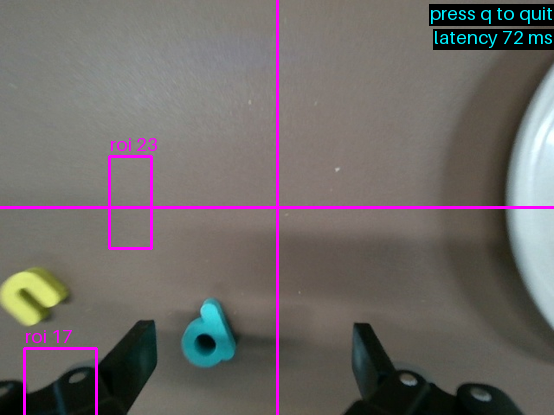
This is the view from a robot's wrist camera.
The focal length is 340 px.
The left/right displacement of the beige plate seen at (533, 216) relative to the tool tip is 12.6 cm right.
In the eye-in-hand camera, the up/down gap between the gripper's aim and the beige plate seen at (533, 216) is 5.7 cm up.
